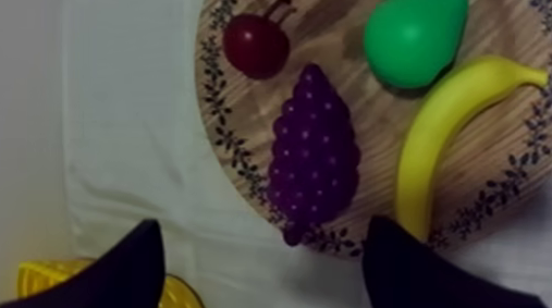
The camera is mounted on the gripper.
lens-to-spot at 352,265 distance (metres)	0.353
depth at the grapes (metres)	0.305
